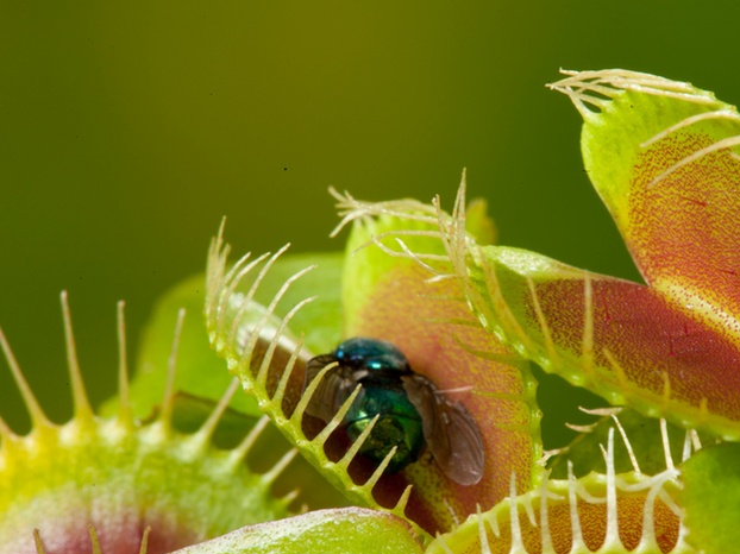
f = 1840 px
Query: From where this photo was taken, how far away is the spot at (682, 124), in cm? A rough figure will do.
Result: Depth: 8 cm.
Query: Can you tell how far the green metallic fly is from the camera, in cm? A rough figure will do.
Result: Around 8 cm.
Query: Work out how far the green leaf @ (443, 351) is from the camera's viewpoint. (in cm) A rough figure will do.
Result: The green leaf @ (443, 351) sits about 9 cm away.
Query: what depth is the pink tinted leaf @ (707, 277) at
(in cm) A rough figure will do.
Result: 8 cm or so.
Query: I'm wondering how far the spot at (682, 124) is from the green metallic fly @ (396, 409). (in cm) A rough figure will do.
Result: Somewhere around 2 cm.
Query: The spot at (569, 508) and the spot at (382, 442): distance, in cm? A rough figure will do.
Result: Around 1 cm, point to point.
